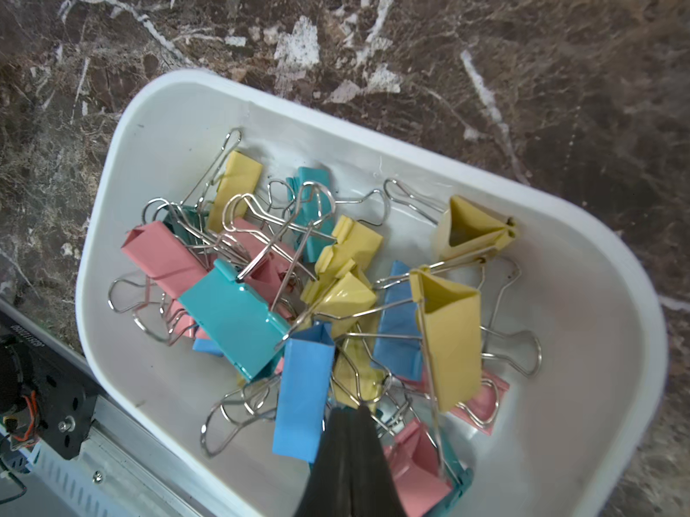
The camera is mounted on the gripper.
Q1. Tell me how far into the scene the storage box at [166, 116] sits, measured from the camera.
A: 0.155 metres
B: 0.089 metres
A1. A

Q2. What distance separates the binder clips at [229, 317] from the camera?
A: 0.045 metres
B: 0.130 metres
C: 0.076 metres
A2. B

Q3. Which one is more in the foreground, the point at [657, 261] or the point at [184, 152]?
A: the point at [184, 152]
B: the point at [657, 261]
A3. B

Q4. What is the depth value of the point at [64, 279]?
A: 0.063 metres
B: 0.129 metres
C: 0.266 metres
A4. C

Q5. which is nearer, the point at [231, 129] or the point at [547, 234]
A: the point at [547, 234]
B: the point at [231, 129]
A5. A

Q6. the depth at the point at [644, 449]?
A: 0.355 metres
B: 0.221 metres
C: 0.137 metres
A6. C

Q7. What is the depth value of the point at [682, 147]?
A: 0.194 metres
B: 0.088 metres
C: 0.131 metres
D: 0.060 metres
A7. C

Q8. Compute the norm of the vector from the storage box at [166, 116] to the binder clips at [229, 317].
A: 0.165 metres
B: 0.253 metres
C: 0.108 metres
A8. C

